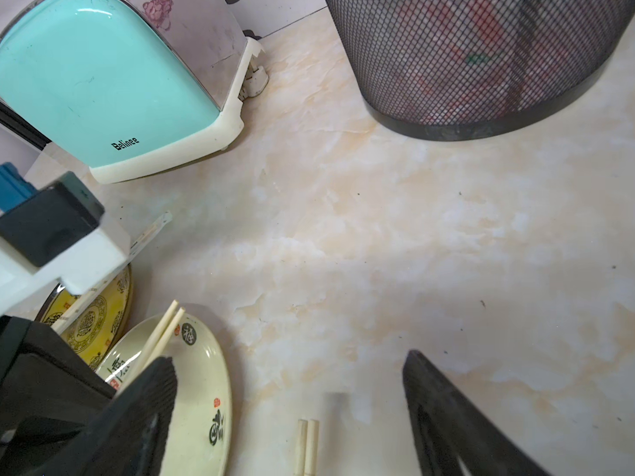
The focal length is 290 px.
Q1. If I push the mint toaster from its left side, will it move toward the centre or away from the centre of the photo?
Options: toward the centre | away from the centre
A1. toward the centre

Q2. Would a small leftward step of the gripper, as seen by the wrist camera, shrink its side-to-side gap to the mint toaster?
Options: no | yes
A2. yes

